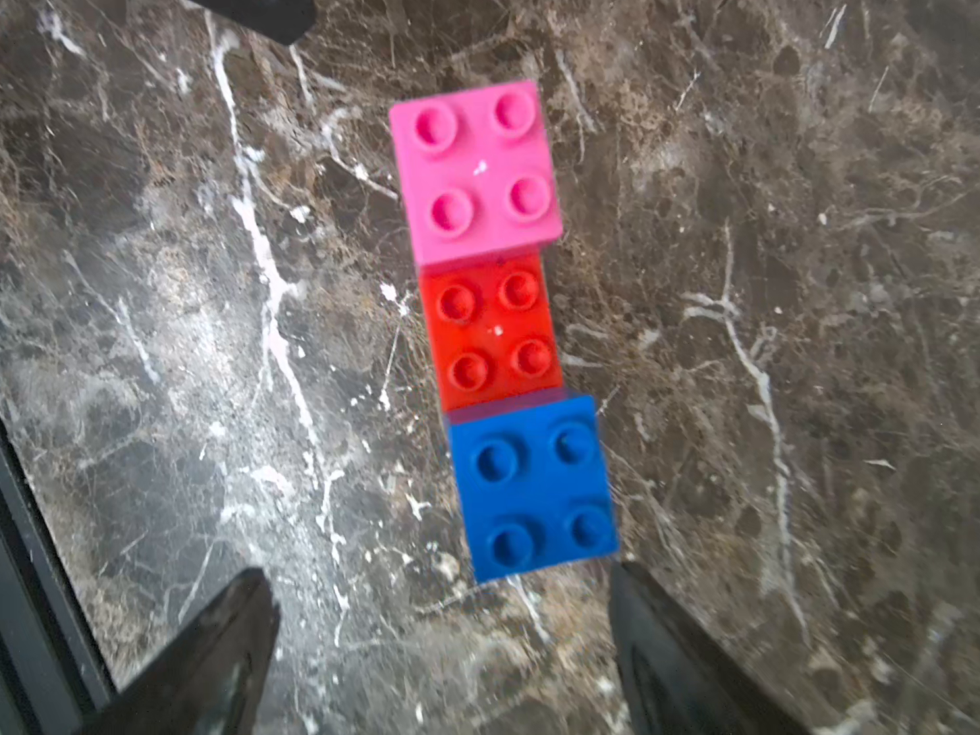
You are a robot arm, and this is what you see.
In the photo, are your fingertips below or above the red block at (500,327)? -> The fingertips appear below the red block at (500,327) in the photo.
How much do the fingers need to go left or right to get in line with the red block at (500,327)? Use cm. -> That's 1.5 cm to the right.
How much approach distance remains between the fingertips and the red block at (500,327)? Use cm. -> 3.9 cm forward.
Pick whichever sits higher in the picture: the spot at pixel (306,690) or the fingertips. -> In the picture, the fingertips appear higher than the spot at pixel (306,690).
